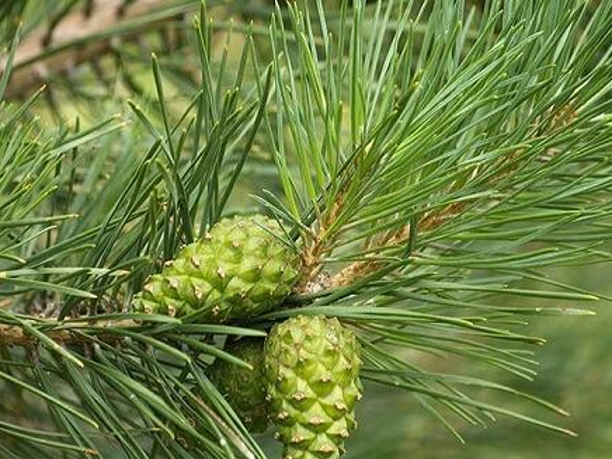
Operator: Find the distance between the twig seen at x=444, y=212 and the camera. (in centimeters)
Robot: 53.7
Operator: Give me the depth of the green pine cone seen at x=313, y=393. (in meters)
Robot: 0.495
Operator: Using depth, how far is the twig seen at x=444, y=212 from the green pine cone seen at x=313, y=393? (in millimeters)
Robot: 74
